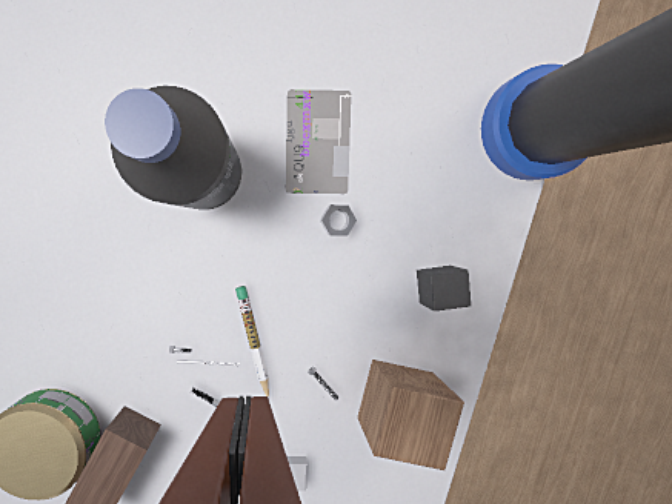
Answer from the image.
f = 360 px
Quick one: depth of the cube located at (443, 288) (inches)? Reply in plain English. Relative to the camera, the cube located at (443, 288) sits at a depth of 12 in.
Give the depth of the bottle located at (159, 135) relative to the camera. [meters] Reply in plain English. The bottle located at (159, 135) sits 0.15 m from the camera.
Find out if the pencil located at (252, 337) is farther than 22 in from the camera Nope.
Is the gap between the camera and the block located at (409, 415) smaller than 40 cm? Yep.
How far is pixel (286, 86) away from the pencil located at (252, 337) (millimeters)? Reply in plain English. The distance of pixel (286, 86) from the pencil located at (252, 337) is about 215 mm.
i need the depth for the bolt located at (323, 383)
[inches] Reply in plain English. The bolt located at (323, 383) sits 13 in from the camera.
